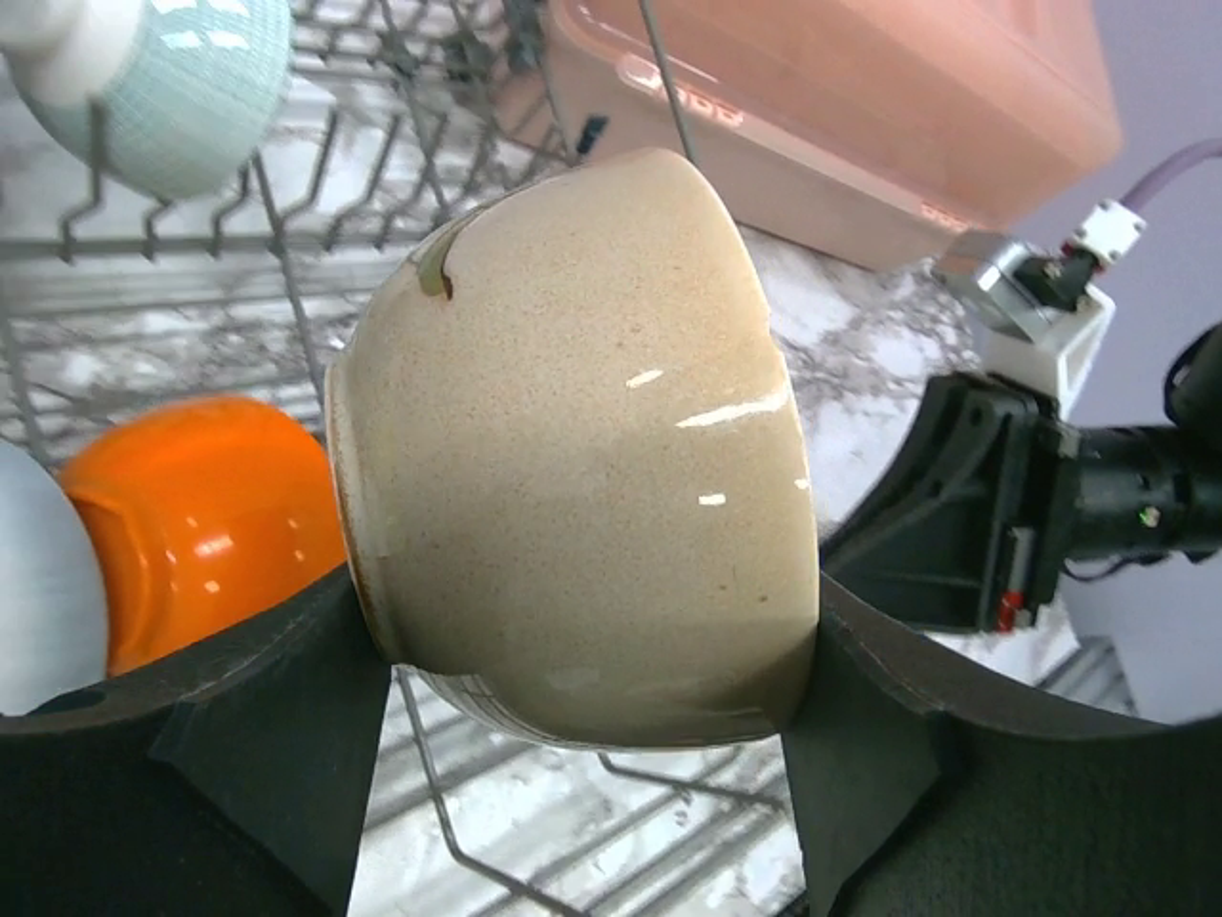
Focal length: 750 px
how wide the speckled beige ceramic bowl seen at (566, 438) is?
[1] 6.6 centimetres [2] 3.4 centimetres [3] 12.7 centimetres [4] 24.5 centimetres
[1]
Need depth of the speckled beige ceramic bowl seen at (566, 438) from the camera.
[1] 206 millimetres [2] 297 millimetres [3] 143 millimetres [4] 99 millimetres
[4]
